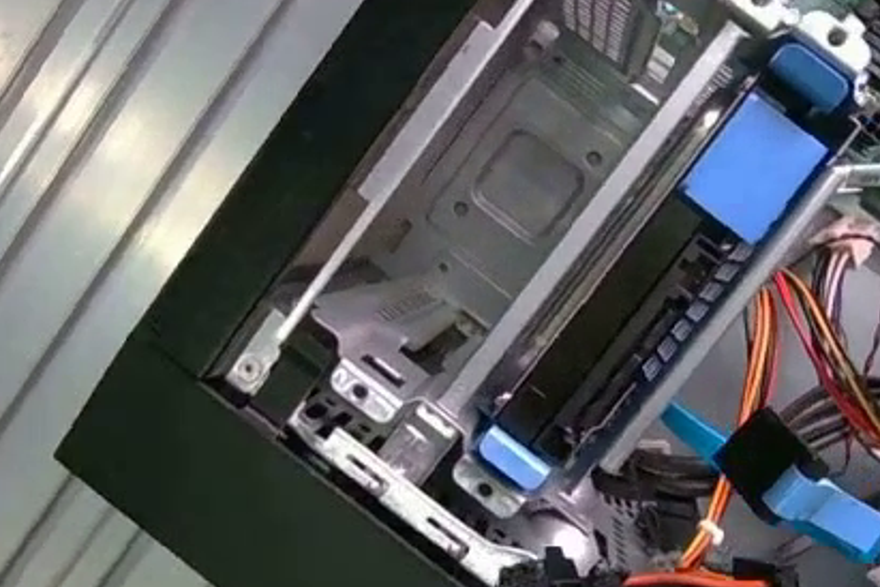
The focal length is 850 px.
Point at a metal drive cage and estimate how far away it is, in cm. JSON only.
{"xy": [525, 208], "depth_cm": 34.9}
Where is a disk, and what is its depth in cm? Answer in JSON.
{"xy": [643, 326], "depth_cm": 19.5}
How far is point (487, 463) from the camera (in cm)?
19.5
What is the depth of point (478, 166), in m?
0.35
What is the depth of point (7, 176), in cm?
37.2
